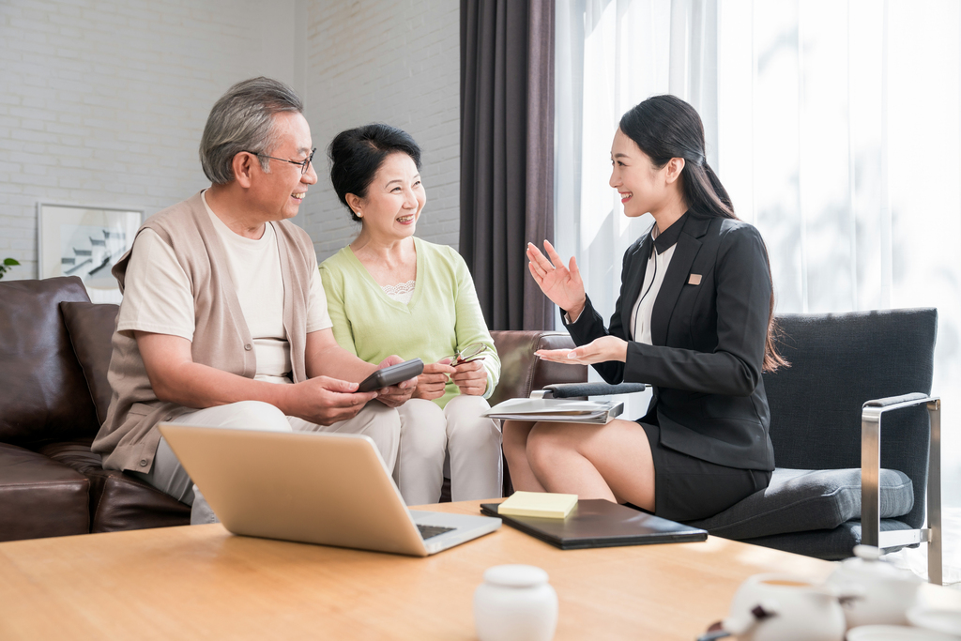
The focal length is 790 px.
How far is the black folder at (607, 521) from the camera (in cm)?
105.7
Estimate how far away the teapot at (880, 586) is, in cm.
62.1
